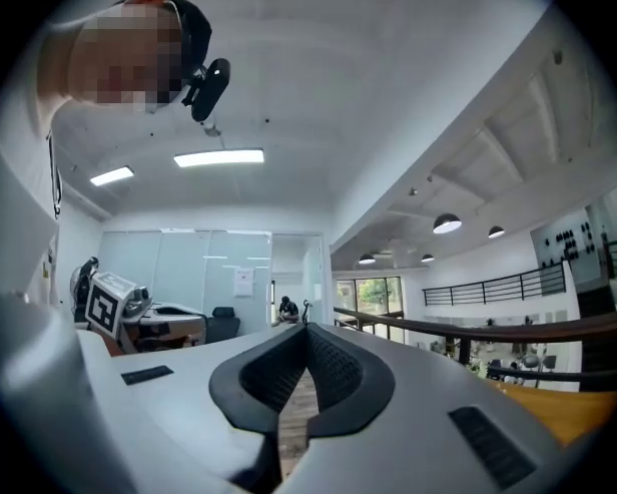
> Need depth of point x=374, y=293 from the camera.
6.452 m
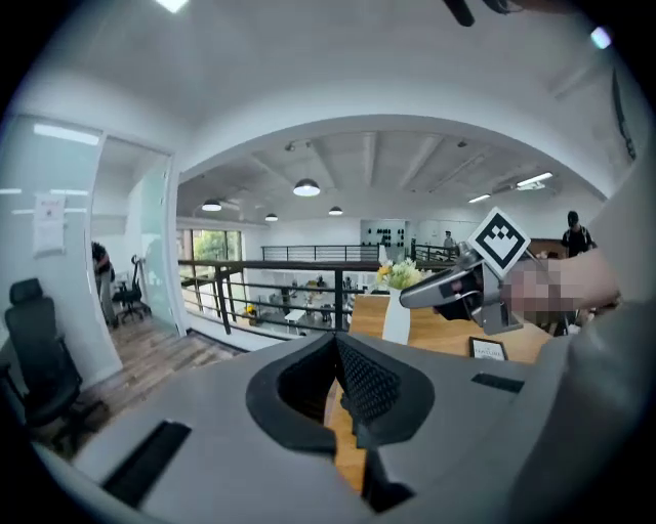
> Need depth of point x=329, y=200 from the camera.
6.992 m
